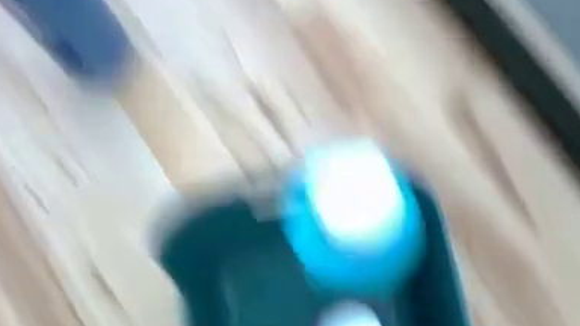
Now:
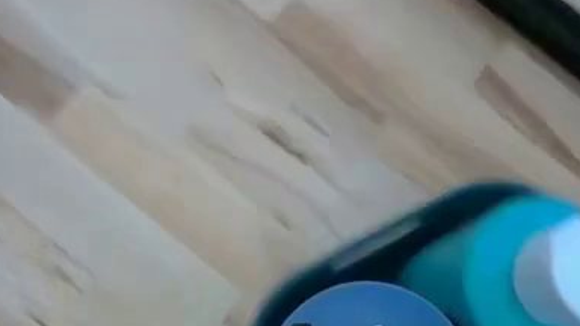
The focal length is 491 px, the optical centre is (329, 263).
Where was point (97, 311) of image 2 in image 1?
[84, 207]
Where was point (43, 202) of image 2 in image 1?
[72, 113]
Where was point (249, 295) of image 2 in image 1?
hidden
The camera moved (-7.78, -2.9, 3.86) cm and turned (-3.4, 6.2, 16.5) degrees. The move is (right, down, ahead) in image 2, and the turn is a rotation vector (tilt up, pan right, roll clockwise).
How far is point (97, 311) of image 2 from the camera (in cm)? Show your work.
In image 1: (84, 207)
Lens distortion: small
Without the rotation = (84, 207) rotated by (3.4, -6.2, -16.5) degrees = (2, 258)
Shift in x = 2 - 97 = -95 px
Pixels from centre = 2 - 329 = -327 px
Depth = (focal length * move right - pixels from centre * move ahead) / shift = (491 * (-7.78) - (-327) * 3.86) / (-95) = (-3819.98 - (-1262.22)) / (-95) = -2557.76 / (-95) = 26.9 cm
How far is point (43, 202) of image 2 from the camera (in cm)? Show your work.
In image 1: (72, 113)
Lens distortion: small
Without the rotation = (72, 113) rotated by (3.4, -6.2, -16.5) degrees = (-45, 164)
Shift in x = -45 - 43 = -88 px
Pixels from centre = -45 - 329 = -374 px
Depth = (focal length * move right - pixels from centre * move ahead) / shift = (491 * (-7.78) - (-374) * 3.86) / (-88) = (-3819.98 - (-1443.64)) / (-88) = -2376.34 / (-88) = 27.0 cm
